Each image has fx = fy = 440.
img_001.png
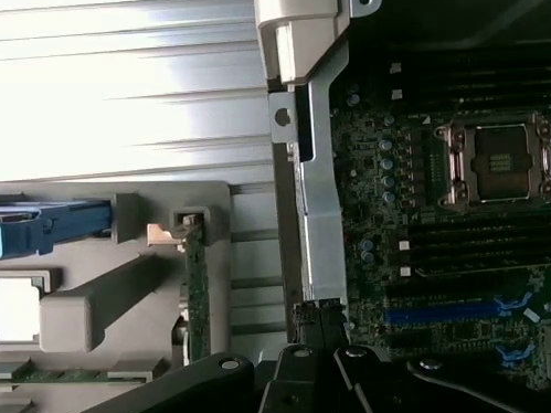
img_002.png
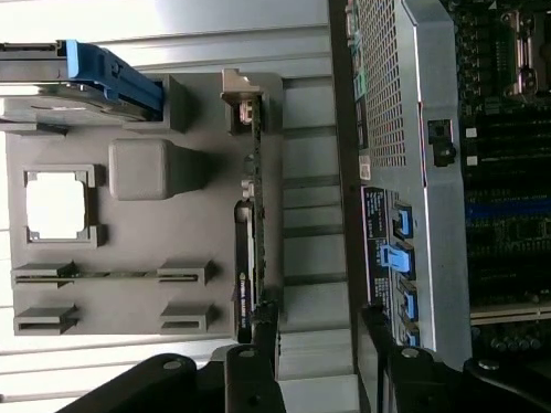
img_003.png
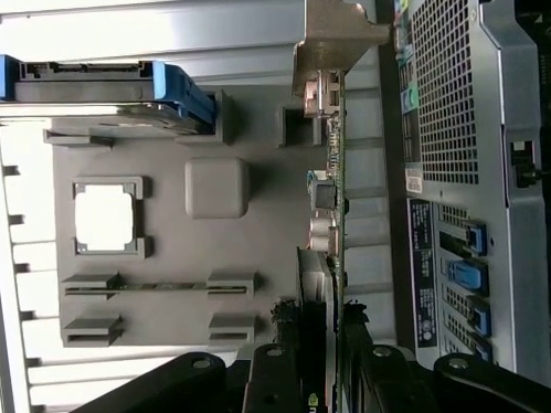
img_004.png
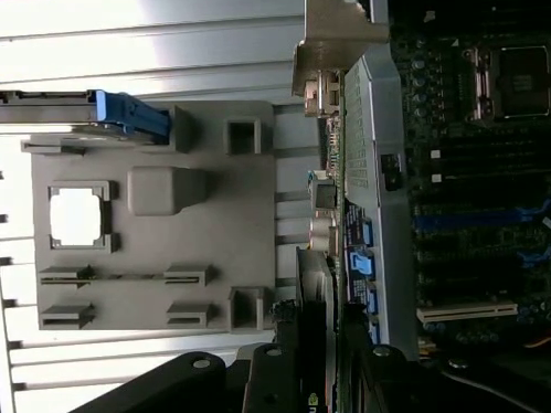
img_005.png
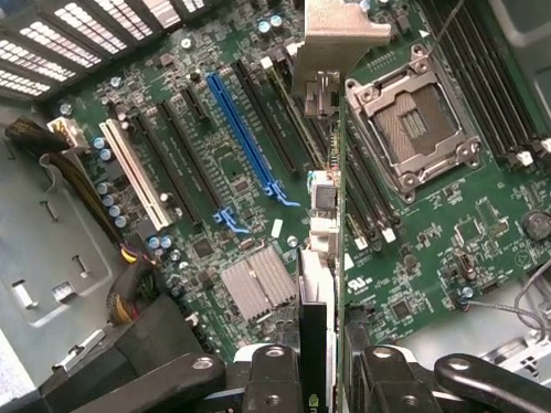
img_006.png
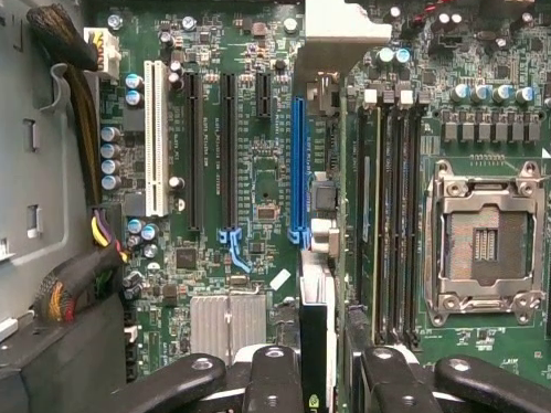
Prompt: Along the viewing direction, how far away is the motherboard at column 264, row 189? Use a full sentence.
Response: From the lens, the motherboard at column 264, row 189 is about 25.8 cm away.

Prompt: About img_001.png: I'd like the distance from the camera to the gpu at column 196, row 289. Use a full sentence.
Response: From where the picture was taken, the gpu at column 196, row 289 is about 30.8 cm away.

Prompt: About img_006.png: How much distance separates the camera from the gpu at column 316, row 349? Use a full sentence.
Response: Relative to the camera, the gpu at column 316, row 349 sits at a depth of 13.1 cm.

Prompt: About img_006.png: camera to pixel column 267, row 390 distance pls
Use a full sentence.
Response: In camera coordinates, pixel column 267, row 390 has a depth of 9.1 cm.

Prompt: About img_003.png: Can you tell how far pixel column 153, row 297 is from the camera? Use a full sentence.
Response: In camera coordinates, pixel column 153, row 297 has a depth of 35.5 cm.

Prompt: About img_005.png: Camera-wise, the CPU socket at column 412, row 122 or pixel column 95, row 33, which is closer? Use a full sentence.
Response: Between the CPU socket at column 412, row 122 and pixel column 95, row 33, the one more in the foreground is pixel column 95, row 33.

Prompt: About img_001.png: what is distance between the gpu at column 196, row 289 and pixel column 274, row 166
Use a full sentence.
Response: Measured in 3D, the distance from the gpu at column 196, row 289 to pixel column 274, row 166 is 11.2 cm.

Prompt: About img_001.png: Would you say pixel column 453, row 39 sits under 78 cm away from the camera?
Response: yes

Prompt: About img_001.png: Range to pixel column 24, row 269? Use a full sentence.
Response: Along the camera's viewing axis, pixel column 24, row 269 is 36.4 cm out.

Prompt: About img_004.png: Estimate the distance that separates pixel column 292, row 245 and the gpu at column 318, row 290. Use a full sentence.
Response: The distance from pixel column 292, row 245 to the gpu at column 318, row 290 is 25.2 cm.

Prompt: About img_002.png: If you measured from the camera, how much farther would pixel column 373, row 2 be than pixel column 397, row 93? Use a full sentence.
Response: The additional distance from the camera to pixel column 373, row 2, beyond pixel column 397, row 93, is 3.1 cm.

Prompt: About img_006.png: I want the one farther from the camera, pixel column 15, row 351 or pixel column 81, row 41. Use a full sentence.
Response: Of pixel column 15, row 351 and pixel column 81, row 41, the one farther from the camera is pixel column 81, row 41.

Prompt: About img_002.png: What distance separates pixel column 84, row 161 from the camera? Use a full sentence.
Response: Pixel column 84, row 161 has a depth from the camera of 34.7 cm.

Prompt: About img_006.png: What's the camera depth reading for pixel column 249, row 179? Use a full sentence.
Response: Pixel column 249, row 179 sits 25.8 cm from the camera.

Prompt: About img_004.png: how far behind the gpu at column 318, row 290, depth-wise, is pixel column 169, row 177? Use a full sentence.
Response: Taking the gpu at column 318, row 290 as the reference, pixel column 169, row 177 is farther away by 10.4 cm.

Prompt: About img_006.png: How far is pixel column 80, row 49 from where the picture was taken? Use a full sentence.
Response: The z-distance from the camera to pixel column 80, row 49 is 19.0 cm.

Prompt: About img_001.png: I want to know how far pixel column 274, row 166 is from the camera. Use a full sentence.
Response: Judging by eye, pixel column 274, row 166 is 34.7 cm from the camera.

